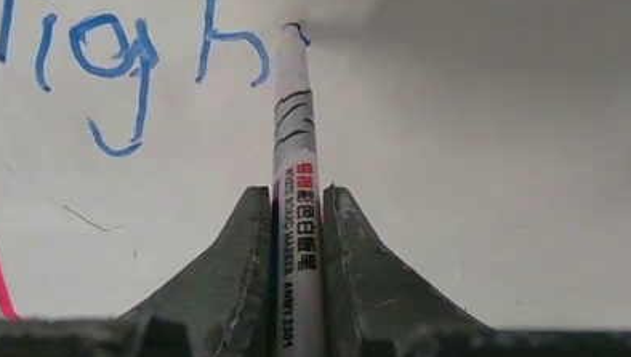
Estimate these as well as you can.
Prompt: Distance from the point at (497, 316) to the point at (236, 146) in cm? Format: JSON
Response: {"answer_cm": 13.7}

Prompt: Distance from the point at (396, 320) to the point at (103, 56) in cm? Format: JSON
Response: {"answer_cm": 15.5}

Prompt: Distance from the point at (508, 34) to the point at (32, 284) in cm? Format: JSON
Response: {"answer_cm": 21.1}

